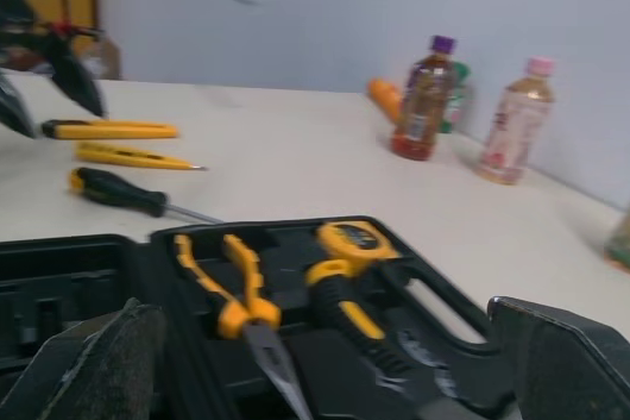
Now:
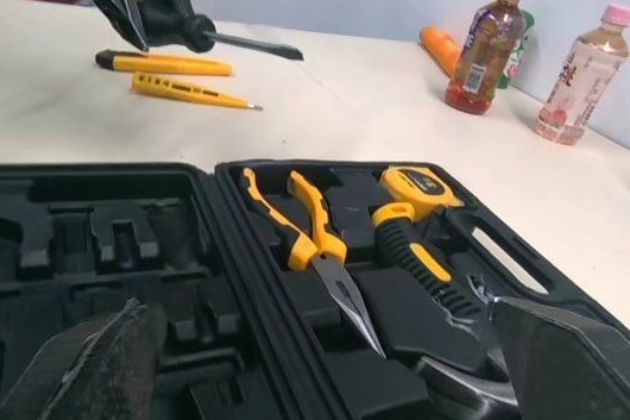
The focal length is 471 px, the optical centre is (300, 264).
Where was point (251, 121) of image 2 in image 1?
[194, 183]
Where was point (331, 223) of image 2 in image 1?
[265, 285]
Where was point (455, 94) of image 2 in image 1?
[400, 143]
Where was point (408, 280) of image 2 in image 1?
[338, 341]
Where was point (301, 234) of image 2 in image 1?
[230, 300]
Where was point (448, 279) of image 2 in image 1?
[381, 336]
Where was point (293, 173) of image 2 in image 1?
[226, 236]
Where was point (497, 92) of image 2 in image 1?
[440, 137]
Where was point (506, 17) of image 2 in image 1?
[439, 70]
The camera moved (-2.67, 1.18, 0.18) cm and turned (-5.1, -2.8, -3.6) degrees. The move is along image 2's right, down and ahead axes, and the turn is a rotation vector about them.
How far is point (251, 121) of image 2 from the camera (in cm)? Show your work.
Match in image 1: (194, 183)
Lens distortion: small
Without the rotation = (194, 183) rotated by (5.1, 2.8, 3.6) degrees = (223, 134)
Shift in x = 223 - 251 = -28 px
Pixels from centre = 223 - 300 = -77 px
Depth = (focal length * move right - pixels from centre * move ahead) / shift = (471 * (-2.67) - (-77) * 0.18) / (-28) = (-1257.57 - (-13.86)) / (-28) = -1243.71 / (-28) = 44.4 cm
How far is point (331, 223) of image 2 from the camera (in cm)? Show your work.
Match in image 1: (265, 285)
Lens distortion: small
Without the rotation = (265, 285) rotated by (5.1, 2.8, 3.6) degrees = (288, 242)
Shift in x = 288 - 331 = -43 px
Pixels from centre = 288 - 300 = -12 px
Depth = (focal length * move right - pixels from centre * move ahead) / shift = (471 * (-2.67) - (-12) * 0.18) / (-43) = (-1257.57 - (-2.16)) / (-43) = -1255.41 / (-43) = 29.2 cm
